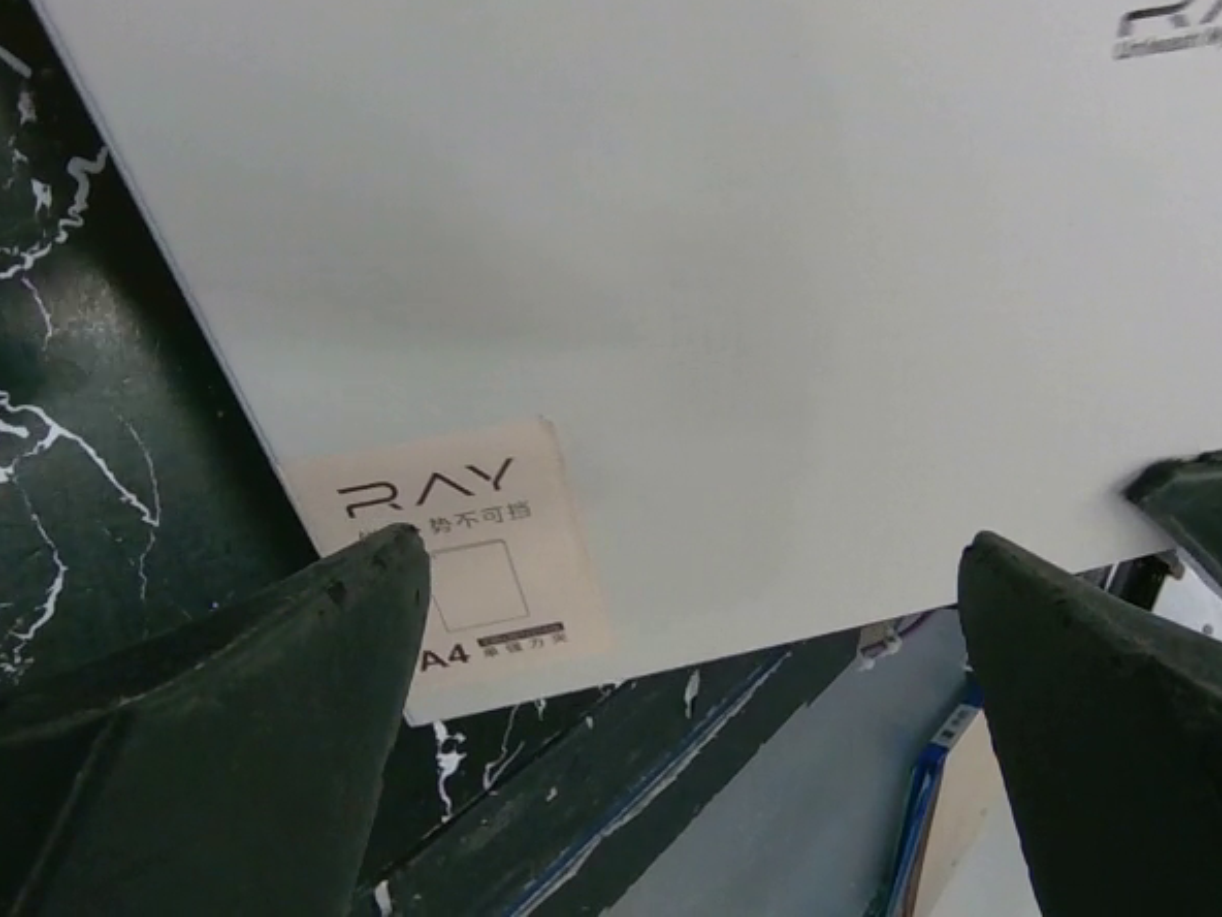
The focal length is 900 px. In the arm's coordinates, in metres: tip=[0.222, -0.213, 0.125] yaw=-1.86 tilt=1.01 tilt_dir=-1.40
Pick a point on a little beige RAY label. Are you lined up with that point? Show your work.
Little beige RAY label: pixel (473, 484)
Spot straight below the gripper: (440, 433)
Offset right in the image ≈ 0.007 m
Offset up in the image ≈ -0.016 m
Image right, in the arm's axes = (cos(yaw), sin(yaw)) = (cos(-1.86), sin(-1.86)) = (-0.285, -0.958)
Image up, in the arm's axes = (-sin(yaw), cos(yaw)) = (0.958, -0.285)
Move = offset right × image right + offset up × image up = 0.007 × (-0.285, -0.958) + (-0.016) × (0.958, -0.285) = (-0.017, -0.002) m
New position = tip + move = (0.222, -0.213) + (-0.017, -0.002) = (0.205, -0.215) m
Distance to move = √((-0.017)² + (-0.002)²) = 0.017 m
Lined up (within 0.02 m)? 0.017 < 0.02, so yes
